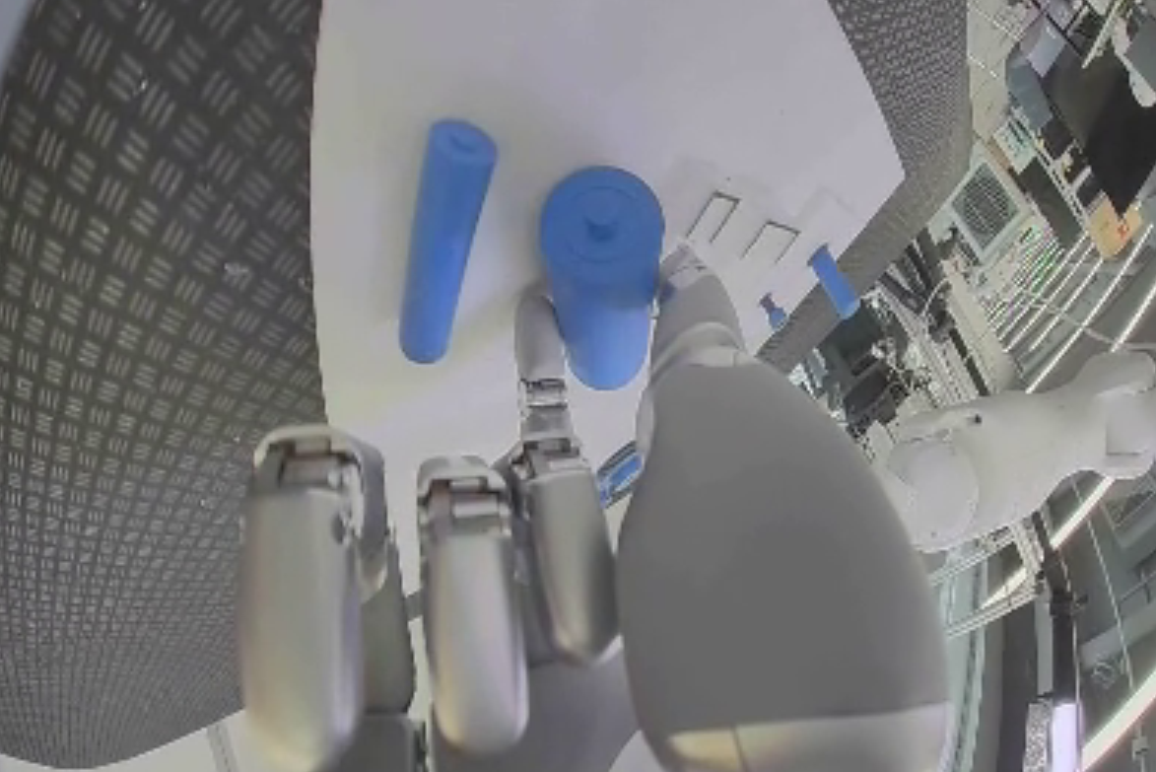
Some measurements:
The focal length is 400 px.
What's the real length of the thick blue cylinder at (x=456, y=164), longest dimension? Roughly is fine. Reply in plain English.
Answer: Around 2in long.
